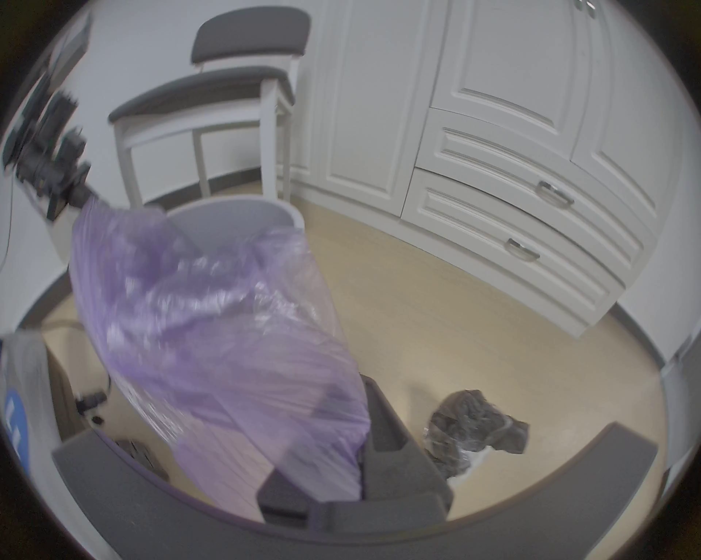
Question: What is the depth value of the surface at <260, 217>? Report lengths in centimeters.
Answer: ~25 centimeters

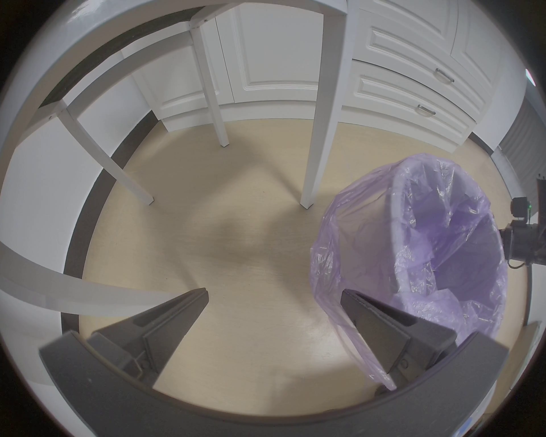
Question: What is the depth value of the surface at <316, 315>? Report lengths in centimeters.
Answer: ~26 centimeters

